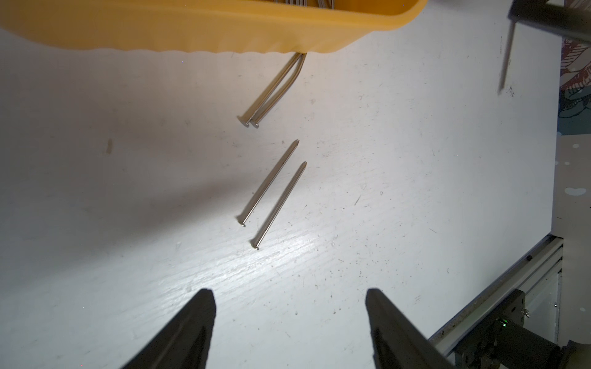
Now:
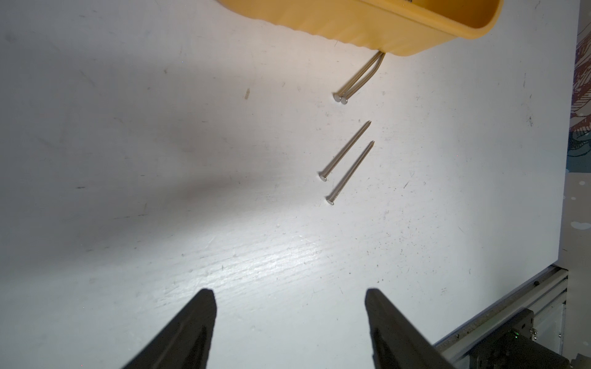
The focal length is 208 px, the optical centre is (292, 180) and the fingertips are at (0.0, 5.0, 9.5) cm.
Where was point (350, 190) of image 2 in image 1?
[283, 225]
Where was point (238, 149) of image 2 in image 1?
[111, 216]
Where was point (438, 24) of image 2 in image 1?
[333, 22]
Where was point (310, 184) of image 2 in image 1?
[227, 231]
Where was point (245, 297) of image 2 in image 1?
out of view
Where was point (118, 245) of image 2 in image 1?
out of view
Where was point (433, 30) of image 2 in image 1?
[337, 27]
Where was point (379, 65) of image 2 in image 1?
[300, 69]
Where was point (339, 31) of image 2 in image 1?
[217, 44]
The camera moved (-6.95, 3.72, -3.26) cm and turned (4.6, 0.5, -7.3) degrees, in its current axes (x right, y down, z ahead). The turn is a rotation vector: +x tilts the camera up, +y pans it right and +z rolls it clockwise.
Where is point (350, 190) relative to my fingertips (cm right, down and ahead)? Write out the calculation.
In image 1: (283, 225)
Lens distortion: small
Corrected for the turn = (283, 225) rotated by (-4.6, -0.5, 7.3) degrees = (274, 241)
Shift in x = 274 − 350 = -76 px
Pixels from centre = 274 − 292 = -18 px
Depth = (focal length × move right − pixels from centre × move ahead) / shift = (208 × (-6.95) − (-18) × (-3.26)) / (-76) = (-1445.6 − 58.68) / (-76) = -1504.28 / (-76) = 19.8 cm
Right of the camera = (x − centre x) × depth / focal length = (350 − 292) × 19.8 / 208 = 5.5 cm
Down from the camera = (y − centre y) × depth / focal length = (190 − 180) × 19.8 / 208 = 1.0 cm
Offset = (right, down, depth) − fingertips = (5.5, 1.0, 19.8) − (0.0, 5.0, 9.5) = (5.5, -4.0, 10.3) cm
Between the fingers? no
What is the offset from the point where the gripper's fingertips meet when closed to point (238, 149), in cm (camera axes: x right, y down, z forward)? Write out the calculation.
In image 1: (111, 216)
Lens distortion: small
Corrected for the turn = (111, 216) rotated by (-4.6, -0.5, 7.3) degrees = (101, 210)
Shift in x = 101 − 238 = -137 px
Pixels from centre = 101 − 292 = -191 px
Depth = (focal length × move right − pixels from centre × move ahead) / shift = (208 × (-6.95) − (-191) × (-3.26)) / (-137) = (-1445.6 − 622.66) / (-137) = -2068.26 / (-137) = 15.1 cm
Right of the camera ≈ -4.0 cm
Down from the camera ≈ -2.1 cm
Offset = (right, down, depth) − fingertips = (-4.0, -2.1, 15.1) − (0.0, 5.0, 9.5) = (-4.0, -7.1, 5.6) cm
Between the fingers? no
